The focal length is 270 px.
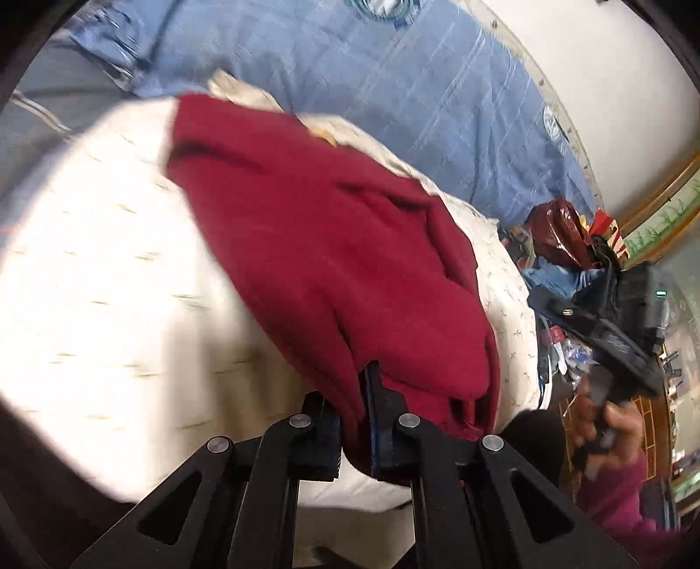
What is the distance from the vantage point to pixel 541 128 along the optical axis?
51.7 cm

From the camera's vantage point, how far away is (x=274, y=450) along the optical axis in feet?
0.21

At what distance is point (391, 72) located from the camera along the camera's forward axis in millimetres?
369

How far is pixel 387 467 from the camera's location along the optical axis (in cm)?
6.4

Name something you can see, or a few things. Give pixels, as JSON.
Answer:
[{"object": "sweater", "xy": [315, 245]}]

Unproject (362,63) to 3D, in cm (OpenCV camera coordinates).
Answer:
(1.9, -41.4, 34.8)

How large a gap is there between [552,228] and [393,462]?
867mm

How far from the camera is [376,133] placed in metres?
0.45

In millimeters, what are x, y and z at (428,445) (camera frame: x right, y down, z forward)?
(21, 40, 66)

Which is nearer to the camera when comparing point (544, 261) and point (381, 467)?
point (381, 467)

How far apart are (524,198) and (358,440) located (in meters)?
0.85

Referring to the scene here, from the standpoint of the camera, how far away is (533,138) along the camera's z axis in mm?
534

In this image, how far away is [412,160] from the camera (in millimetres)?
503

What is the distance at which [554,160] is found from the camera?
603mm

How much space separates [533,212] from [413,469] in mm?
921

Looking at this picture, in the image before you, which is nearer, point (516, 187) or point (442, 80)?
point (442, 80)

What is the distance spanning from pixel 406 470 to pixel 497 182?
72.0 cm

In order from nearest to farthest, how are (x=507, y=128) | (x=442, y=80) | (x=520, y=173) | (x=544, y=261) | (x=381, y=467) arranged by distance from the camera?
1. (x=381, y=467)
2. (x=442, y=80)
3. (x=507, y=128)
4. (x=520, y=173)
5. (x=544, y=261)
